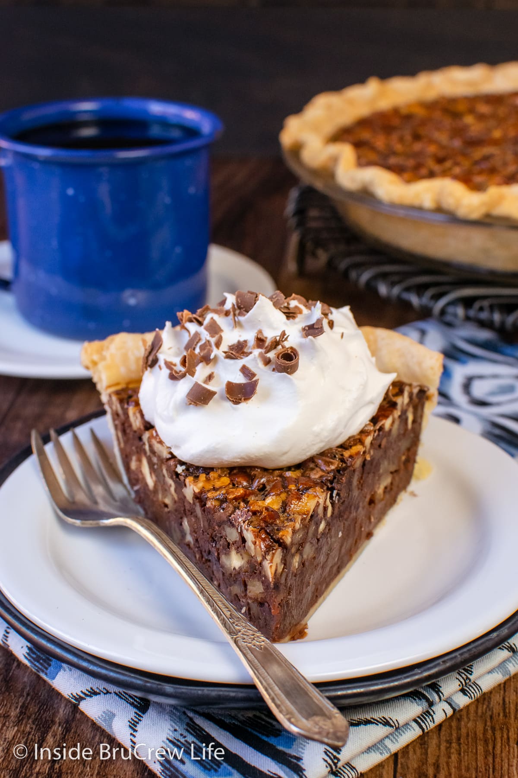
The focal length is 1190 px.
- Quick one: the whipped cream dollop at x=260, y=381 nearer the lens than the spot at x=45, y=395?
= Yes.
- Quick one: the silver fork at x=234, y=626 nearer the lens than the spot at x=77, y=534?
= Yes.
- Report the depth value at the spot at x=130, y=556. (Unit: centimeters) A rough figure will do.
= 37
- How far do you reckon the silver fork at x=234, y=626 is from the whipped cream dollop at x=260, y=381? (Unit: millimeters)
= 75
